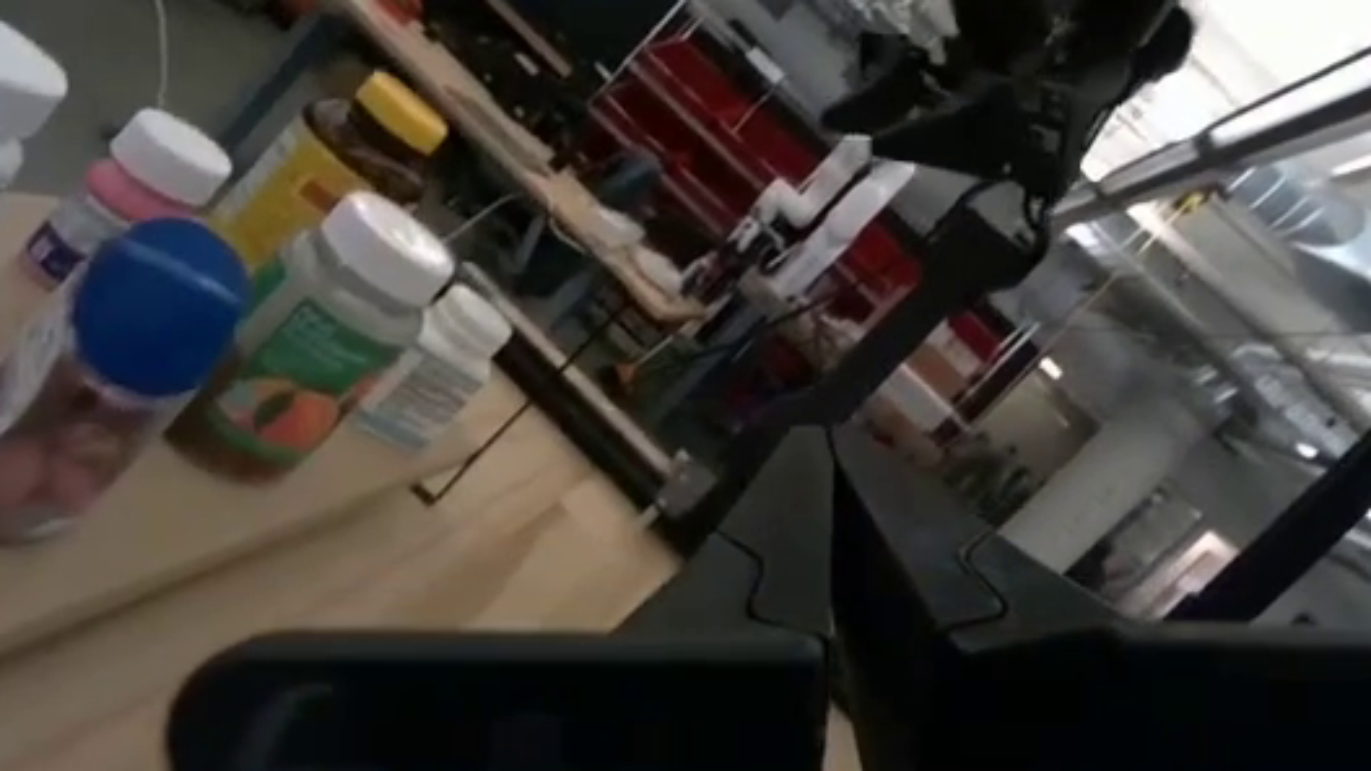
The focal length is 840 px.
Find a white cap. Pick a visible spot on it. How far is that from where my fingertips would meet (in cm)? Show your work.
Where the fingertips would meet: pixel (831, 471), depth ≈ 11.0 cm
White cap: pixel (162, 149), depth ≈ 33.3 cm
Forward = object depth - fingertip depth = 33.3 - 11.0 = 22.3 cm
Right of the fingertips ≈ -24.6 cm
Down from the fingertips ≈ -8.9 cm
Straight-line distance = √(forward² + right² + down²) = √(22.3² + (-24.6)² + (-8.9)²) = 34.4 cm
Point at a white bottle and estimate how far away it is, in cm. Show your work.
Position in the image: (421, 393)
Edges: (386, 443), (487, 305)
Span in pixels = √((487 - 386)² + (443 - 305)²) = 171 px
Physical span ≈ 9.2 cm
Distance = focal length × physical span / span in pixels = 840 × 9.2 / 171 = 45.2 cm
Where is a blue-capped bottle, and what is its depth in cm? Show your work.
Position in the image: (128, 338)
Edges: (24, 327), (149, 437)
Span in pixels = √((149 - 24)² + (437 - 327)²) = 167 px
Physical span ≈ 4.7 cm
Distance = focal length × physical span / span in pixels = 840 × 4.7 / 167 = 23.6 cm
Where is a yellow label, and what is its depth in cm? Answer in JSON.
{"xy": [294, 185], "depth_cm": 42.1}
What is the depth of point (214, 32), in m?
3.153
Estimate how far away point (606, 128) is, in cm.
368.8
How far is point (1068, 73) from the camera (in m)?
0.510
